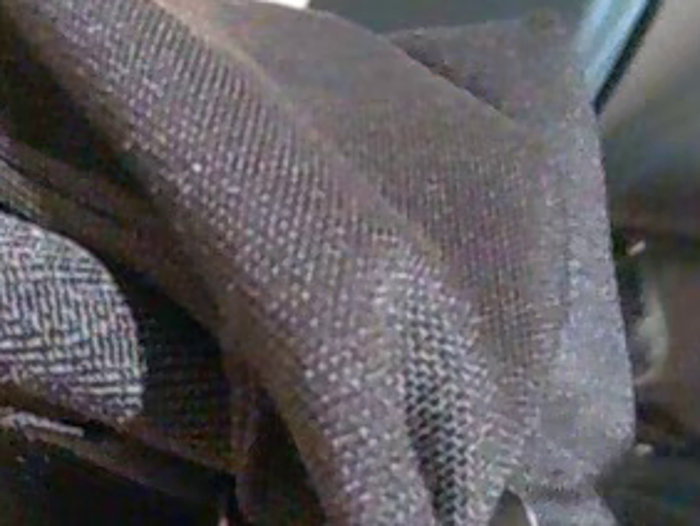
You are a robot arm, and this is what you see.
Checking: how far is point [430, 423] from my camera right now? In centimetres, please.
~8.4cm.
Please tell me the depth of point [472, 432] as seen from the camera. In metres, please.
~0.085m.
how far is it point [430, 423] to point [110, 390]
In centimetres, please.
~2.9cm.
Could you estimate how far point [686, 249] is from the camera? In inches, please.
~8.6in.
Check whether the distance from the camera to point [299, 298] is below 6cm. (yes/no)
No.
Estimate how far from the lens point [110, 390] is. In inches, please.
~3.4in.
